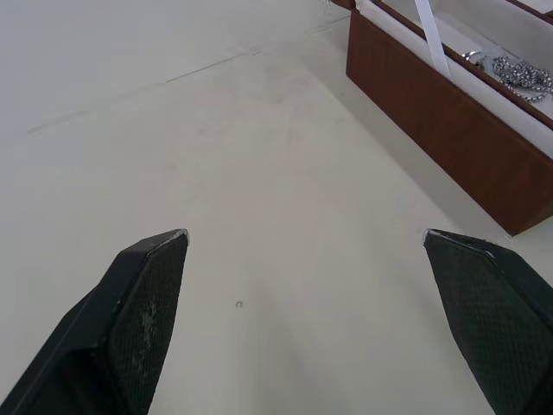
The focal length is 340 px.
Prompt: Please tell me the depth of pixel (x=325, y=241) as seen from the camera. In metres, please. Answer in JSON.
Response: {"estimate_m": 0.189}

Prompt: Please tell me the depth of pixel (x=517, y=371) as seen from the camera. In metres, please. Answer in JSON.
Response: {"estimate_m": 0.064}

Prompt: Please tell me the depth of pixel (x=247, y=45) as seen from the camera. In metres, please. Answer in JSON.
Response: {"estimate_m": 0.304}

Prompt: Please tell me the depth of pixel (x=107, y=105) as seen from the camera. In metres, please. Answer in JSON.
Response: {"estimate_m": 0.275}

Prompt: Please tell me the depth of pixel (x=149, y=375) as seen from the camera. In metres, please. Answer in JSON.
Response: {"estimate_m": 0.070}

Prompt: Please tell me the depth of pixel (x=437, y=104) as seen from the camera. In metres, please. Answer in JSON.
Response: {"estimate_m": 0.193}

